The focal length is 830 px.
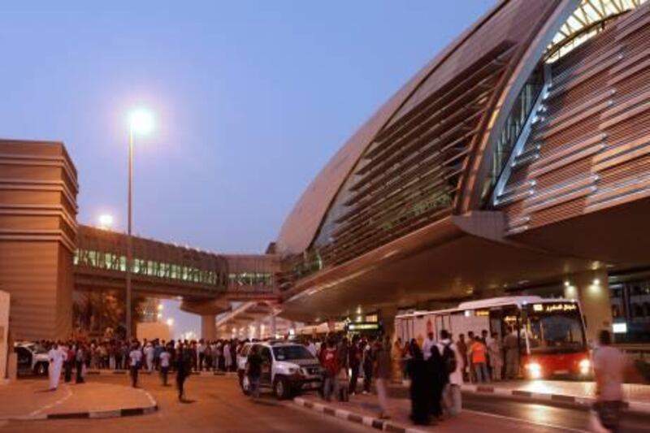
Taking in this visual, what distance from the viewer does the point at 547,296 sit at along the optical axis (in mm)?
54344

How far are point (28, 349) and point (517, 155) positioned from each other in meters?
28.0

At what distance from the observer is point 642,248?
120 ft

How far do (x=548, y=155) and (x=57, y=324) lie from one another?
107 feet

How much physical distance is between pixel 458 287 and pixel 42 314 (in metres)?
27.3

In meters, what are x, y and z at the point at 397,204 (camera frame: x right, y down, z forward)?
(4.57, -0.77, 51.88)

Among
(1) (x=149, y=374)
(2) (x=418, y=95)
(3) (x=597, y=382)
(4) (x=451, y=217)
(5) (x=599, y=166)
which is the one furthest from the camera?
(2) (x=418, y=95)

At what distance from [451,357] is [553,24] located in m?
25.6

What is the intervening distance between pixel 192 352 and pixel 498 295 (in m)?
22.2

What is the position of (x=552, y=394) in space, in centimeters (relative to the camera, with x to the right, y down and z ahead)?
(624, 489, 2269)

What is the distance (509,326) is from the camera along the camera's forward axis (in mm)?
29484

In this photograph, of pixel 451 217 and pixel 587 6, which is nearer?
pixel 451 217

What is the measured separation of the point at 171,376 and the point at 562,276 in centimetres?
2252

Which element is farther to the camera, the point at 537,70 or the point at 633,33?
the point at 537,70

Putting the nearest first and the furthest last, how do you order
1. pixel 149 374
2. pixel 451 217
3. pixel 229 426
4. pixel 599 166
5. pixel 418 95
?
pixel 229 426, pixel 599 166, pixel 451 217, pixel 149 374, pixel 418 95

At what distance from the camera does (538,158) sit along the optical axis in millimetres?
36250

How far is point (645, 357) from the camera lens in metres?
29.1

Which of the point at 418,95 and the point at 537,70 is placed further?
the point at 418,95

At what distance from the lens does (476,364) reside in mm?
28328

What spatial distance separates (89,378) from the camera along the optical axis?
42219mm

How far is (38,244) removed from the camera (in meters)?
51.9

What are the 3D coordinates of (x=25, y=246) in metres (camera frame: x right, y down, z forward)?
(-18.85, 1.89, 51.94)

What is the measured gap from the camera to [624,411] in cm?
1878
